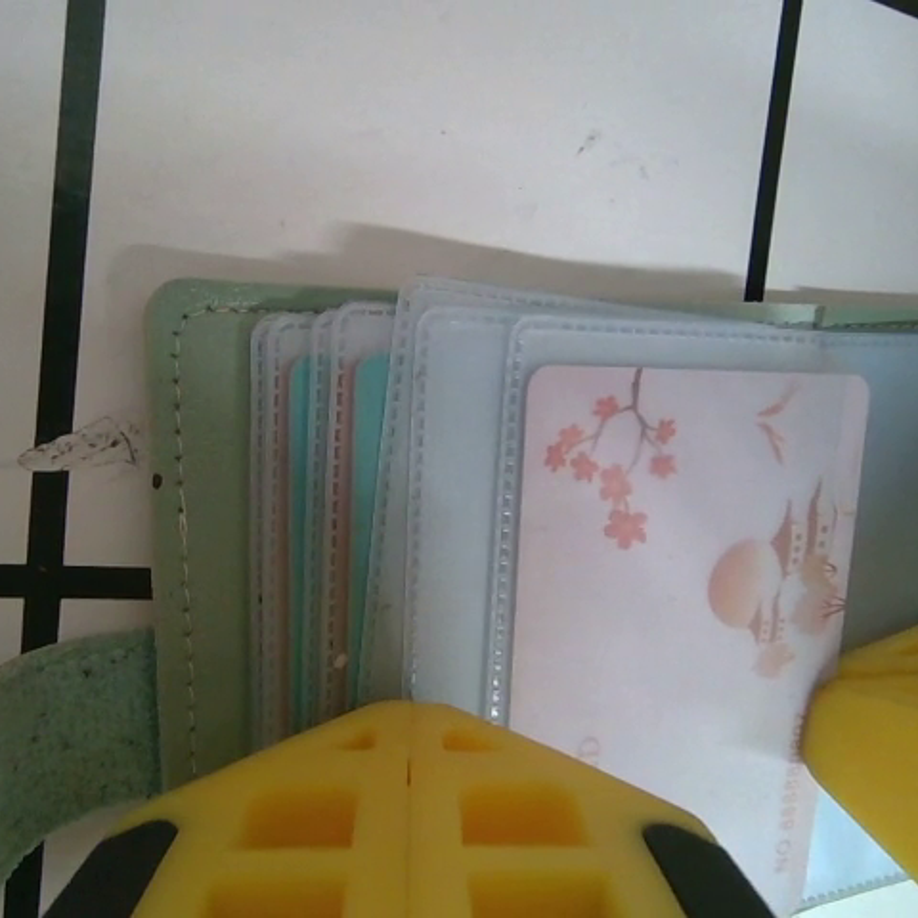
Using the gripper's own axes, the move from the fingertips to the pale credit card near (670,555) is 3.5 cm to the right, 1.6 cm up and 1.7 cm forward.
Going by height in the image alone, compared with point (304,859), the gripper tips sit higher.
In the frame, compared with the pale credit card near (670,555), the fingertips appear lower.
